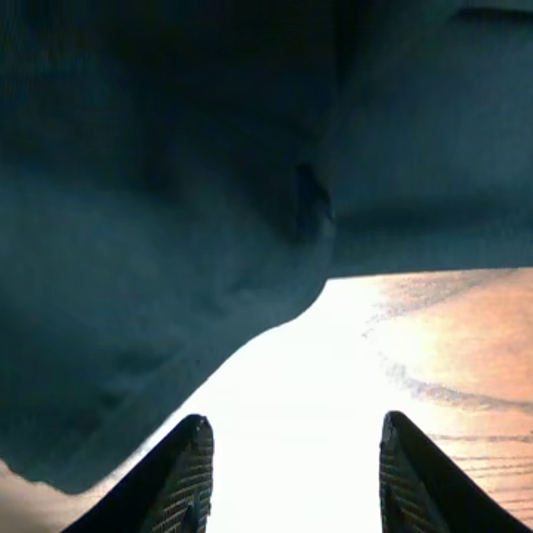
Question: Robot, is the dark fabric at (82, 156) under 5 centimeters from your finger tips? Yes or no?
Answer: no

